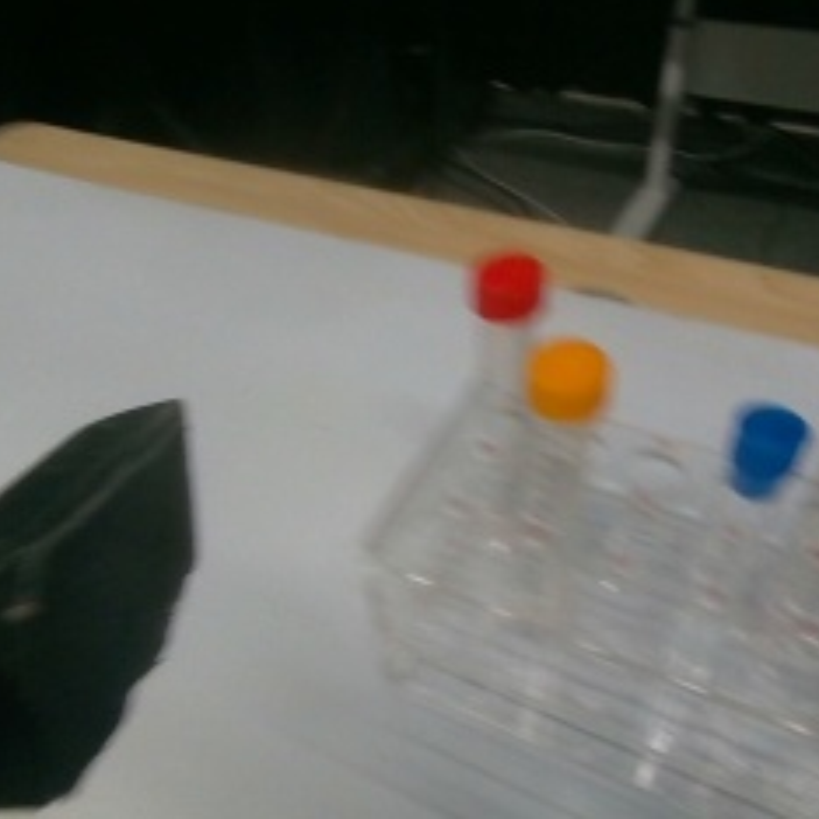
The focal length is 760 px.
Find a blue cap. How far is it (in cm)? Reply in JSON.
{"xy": [771, 432], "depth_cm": 17.0}
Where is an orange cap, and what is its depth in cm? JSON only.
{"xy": [572, 365], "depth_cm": 18.1}
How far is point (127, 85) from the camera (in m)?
1.524
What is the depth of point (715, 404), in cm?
34.5
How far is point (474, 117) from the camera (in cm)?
198.1
